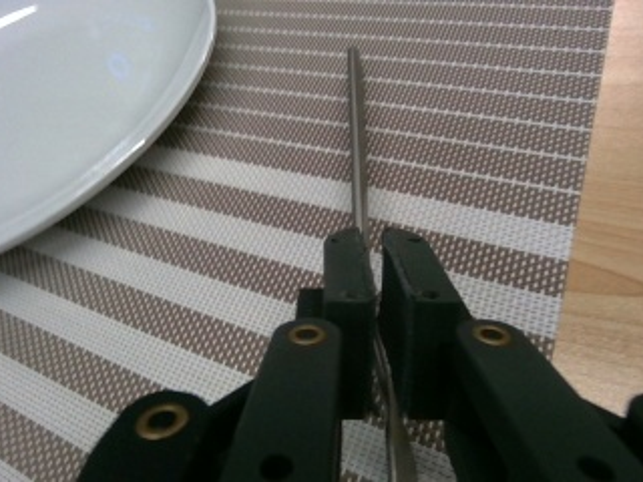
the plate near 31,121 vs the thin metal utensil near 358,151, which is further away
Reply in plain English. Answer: I'd go with the plate.
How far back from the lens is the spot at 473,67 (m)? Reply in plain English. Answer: 0.161 metres from the camera.
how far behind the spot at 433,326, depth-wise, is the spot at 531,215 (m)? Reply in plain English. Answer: 0.049 metres.
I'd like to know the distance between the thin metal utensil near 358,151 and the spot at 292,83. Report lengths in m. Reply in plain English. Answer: Approximately 0.053 metres.
